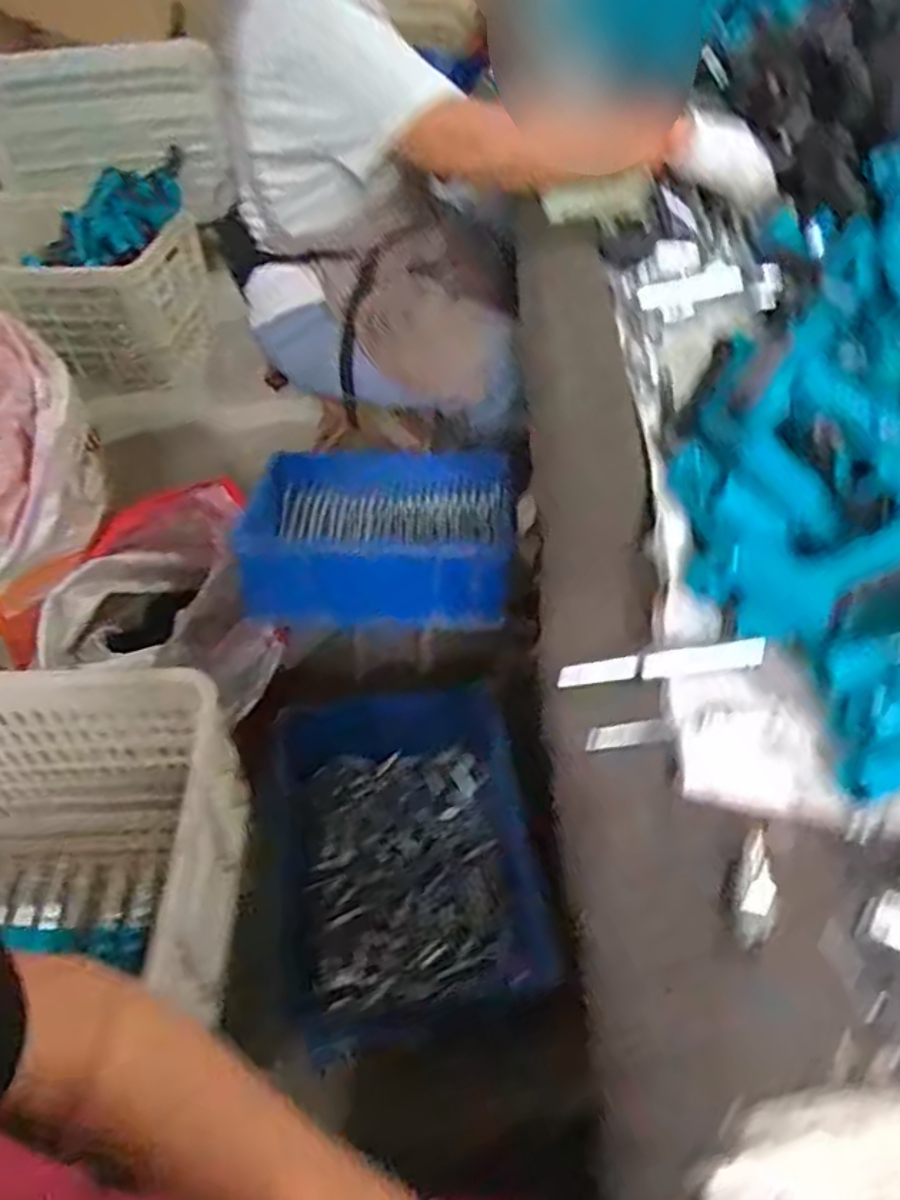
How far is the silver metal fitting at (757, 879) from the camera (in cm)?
44.1
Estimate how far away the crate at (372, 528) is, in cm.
109.4
